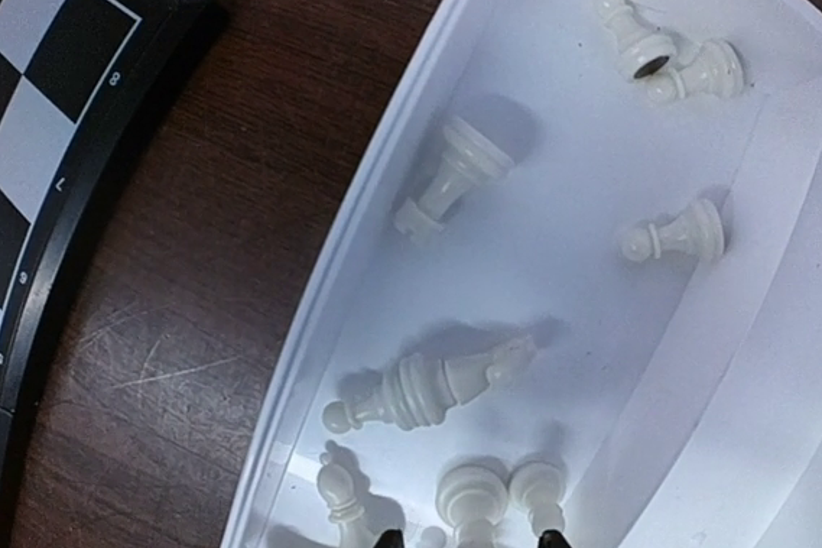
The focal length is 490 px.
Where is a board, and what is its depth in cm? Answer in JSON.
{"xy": [101, 35], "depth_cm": 9.2}
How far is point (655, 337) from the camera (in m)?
0.12
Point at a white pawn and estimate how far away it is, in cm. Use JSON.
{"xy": [416, 394], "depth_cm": 12.3}
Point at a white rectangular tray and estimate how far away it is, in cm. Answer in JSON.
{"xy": [724, 408], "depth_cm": 12.7}
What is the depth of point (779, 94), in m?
0.10
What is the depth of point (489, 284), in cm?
11.9
